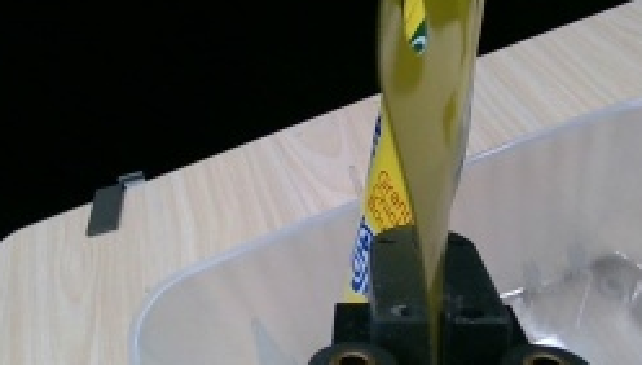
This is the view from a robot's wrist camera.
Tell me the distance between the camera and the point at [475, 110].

Approx. 38.9 cm

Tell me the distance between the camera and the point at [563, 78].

Approx. 39.1 cm

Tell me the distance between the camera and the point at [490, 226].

Approx. 24.7 cm

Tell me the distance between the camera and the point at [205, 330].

Approx. 23.1 cm

